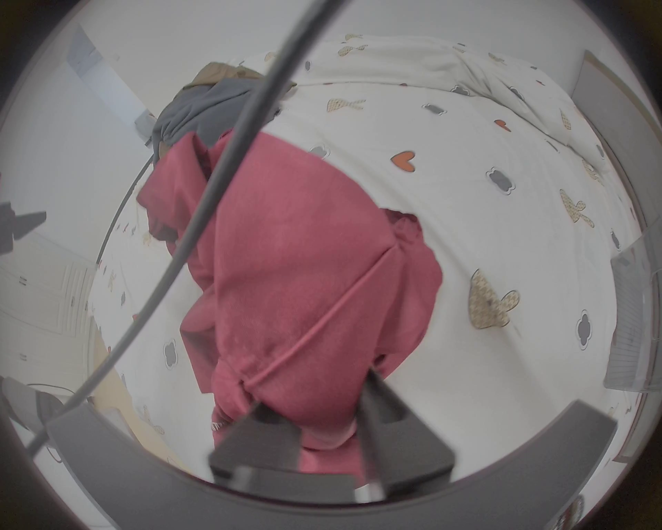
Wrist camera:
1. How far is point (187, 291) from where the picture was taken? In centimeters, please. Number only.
21.7
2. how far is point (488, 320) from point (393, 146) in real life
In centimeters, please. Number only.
25.0
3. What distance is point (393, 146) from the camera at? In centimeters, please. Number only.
22.3
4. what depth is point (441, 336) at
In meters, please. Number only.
0.138
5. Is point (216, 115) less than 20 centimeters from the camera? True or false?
False
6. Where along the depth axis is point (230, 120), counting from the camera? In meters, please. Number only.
0.277
